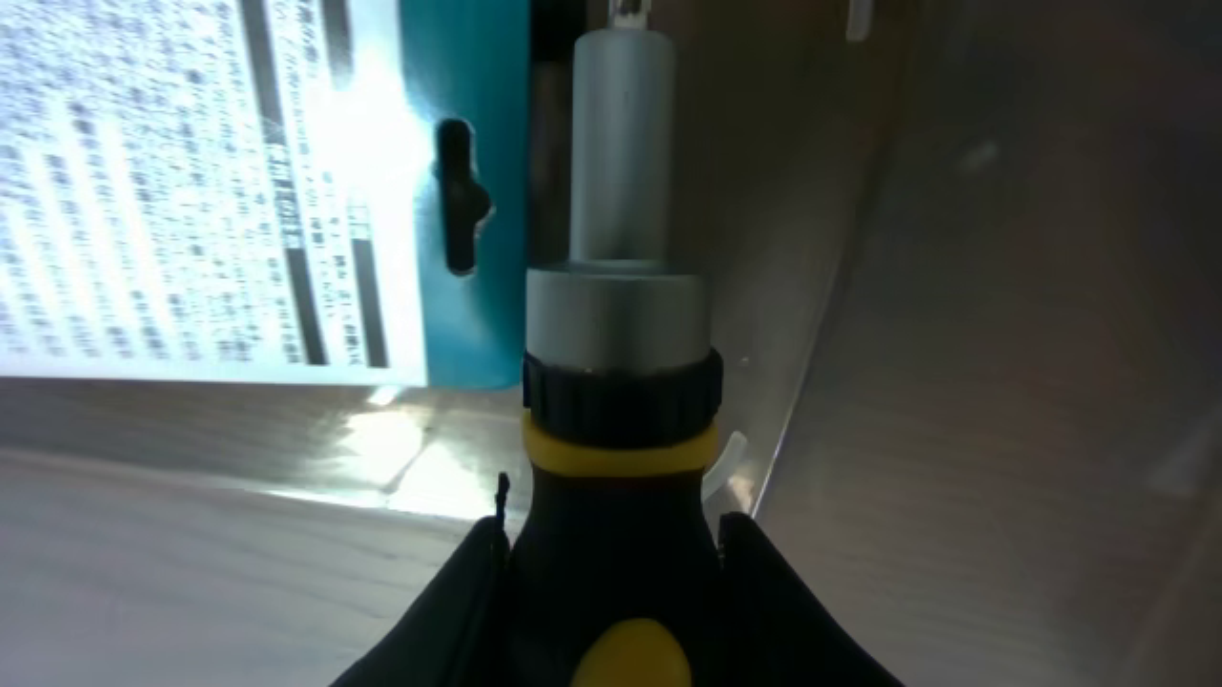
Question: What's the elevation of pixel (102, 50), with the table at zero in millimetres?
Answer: 39 mm.

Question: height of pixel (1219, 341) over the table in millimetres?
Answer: 0 mm.

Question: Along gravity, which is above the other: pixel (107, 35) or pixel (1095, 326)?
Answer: Pixel (107, 35).

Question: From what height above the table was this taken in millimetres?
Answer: 138 mm.

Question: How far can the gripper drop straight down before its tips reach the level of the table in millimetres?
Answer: 57 mm.

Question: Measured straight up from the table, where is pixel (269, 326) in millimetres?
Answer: 30 mm.

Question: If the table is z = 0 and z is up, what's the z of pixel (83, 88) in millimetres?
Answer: 38 mm.

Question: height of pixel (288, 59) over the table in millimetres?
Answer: 39 mm.

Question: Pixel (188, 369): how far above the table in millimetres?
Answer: 28 mm.

